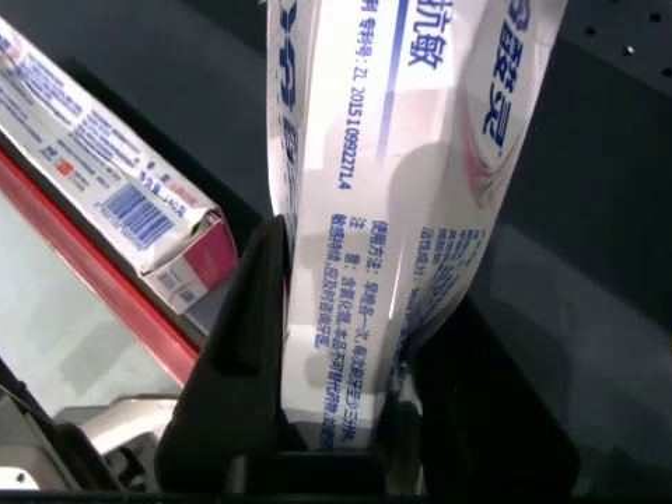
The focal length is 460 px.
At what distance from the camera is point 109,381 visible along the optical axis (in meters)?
1.053

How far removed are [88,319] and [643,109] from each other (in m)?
1.175

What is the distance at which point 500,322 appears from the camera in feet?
0.774

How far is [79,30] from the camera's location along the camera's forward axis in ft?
1.049

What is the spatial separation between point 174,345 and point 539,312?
18.9 cm

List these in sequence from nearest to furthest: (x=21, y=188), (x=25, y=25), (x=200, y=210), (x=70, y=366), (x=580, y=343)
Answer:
(x=200, y=210), (x=580, y=343), (x=21, y=188), (x=25, y=25), (x=70, y=366)

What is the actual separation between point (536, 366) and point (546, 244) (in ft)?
0.210

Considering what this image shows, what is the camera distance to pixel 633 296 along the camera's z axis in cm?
23.7

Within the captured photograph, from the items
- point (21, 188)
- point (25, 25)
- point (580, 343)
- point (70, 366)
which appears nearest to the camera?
point (580, 343)

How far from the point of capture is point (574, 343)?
0.758 ft

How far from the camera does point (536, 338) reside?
233 mm

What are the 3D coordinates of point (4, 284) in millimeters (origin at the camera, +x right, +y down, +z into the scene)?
(-864, 86, 1131)

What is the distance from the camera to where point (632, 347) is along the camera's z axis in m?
0.229

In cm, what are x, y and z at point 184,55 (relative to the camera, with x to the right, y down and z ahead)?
(-10.2, -13.2, 29.9)

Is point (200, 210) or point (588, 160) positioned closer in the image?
point (200, 210)

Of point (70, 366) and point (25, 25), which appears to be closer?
point (25, 25)

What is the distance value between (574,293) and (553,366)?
3.9 centimetres

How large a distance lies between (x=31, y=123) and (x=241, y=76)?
0.128 meters

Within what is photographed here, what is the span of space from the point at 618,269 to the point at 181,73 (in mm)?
282

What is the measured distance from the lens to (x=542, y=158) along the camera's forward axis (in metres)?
0.264

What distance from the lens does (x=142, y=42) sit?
306mm

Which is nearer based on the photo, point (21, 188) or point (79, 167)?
point (79, 167)

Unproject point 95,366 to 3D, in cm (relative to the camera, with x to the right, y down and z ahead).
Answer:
(-58.3, 27.7, 106.8)
